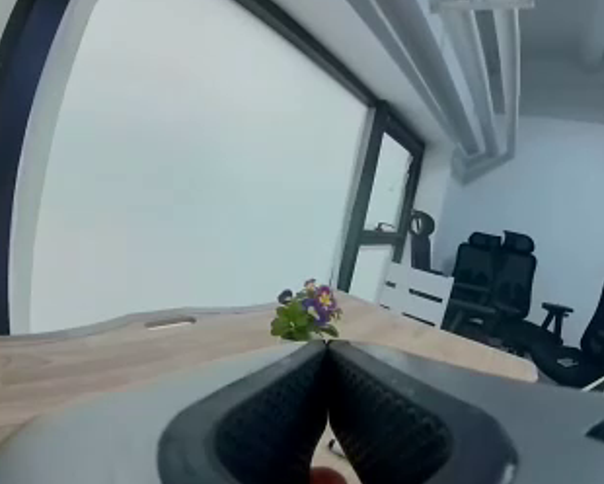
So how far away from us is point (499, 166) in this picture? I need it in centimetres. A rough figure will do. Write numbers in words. Two hundred seventy-six centimetres
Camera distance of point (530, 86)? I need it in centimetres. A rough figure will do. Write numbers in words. Two hundred fifty-one centimetres
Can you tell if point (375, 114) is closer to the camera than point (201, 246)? No
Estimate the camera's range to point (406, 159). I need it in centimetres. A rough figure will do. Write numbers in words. Two hundred twenty-seven centimetres
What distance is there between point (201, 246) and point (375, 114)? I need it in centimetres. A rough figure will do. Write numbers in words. One hundred twenty-nine centimetres
